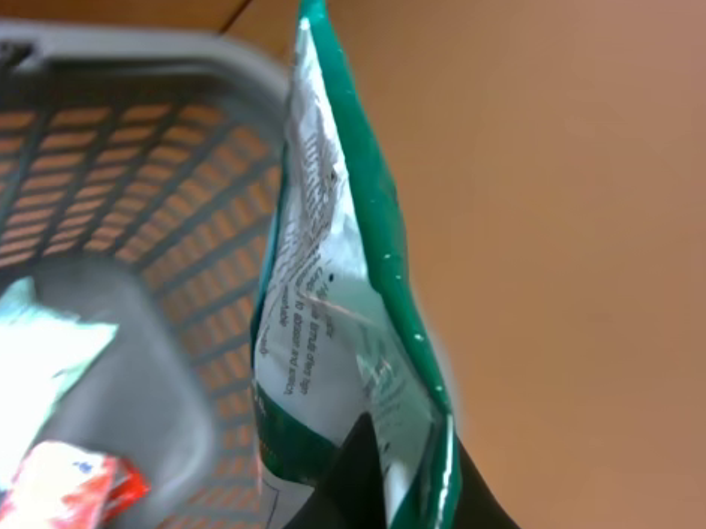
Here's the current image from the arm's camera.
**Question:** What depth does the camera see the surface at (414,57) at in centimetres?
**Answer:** Depth: 56 centimetres.

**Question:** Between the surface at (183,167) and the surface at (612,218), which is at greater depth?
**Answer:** That would be the surface at (612,218).

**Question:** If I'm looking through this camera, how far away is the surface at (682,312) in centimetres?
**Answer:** The depth is 47 centimetres.

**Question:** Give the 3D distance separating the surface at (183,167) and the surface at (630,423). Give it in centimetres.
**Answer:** Just about 55 centimetres.

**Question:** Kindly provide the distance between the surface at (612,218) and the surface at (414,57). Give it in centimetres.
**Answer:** I'd say 28 centimetres.

